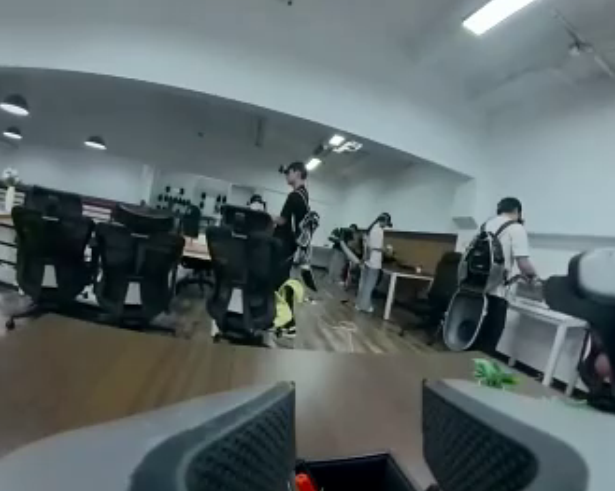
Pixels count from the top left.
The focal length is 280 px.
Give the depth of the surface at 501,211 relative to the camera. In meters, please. About 1.976 meters from the camera.
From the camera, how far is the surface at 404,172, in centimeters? 470.4 centimeters.
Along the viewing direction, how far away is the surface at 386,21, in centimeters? Somewhere near 244.3 centimeters.
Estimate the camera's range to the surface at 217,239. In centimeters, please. Depth: 177.3 centimeters.
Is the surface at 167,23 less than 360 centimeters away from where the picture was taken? yep
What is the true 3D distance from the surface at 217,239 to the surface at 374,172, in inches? That's roughly 149.3 inches.
